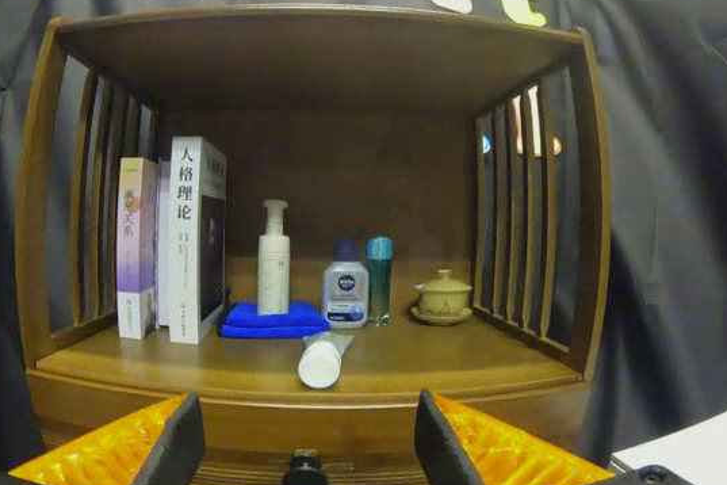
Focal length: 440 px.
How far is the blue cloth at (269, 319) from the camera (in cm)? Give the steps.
Physical size ~ 12.2 cm
Opposite edges: (225, 319), (324, 319)
Apparent size = 324 - 225 = 99 px
Depth = focal length * physical size / apparent size = 440 * 12.2 / 99 = 54.2 cm
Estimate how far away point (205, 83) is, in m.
0.566
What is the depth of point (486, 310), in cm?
62.6
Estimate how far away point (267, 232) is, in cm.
60.3
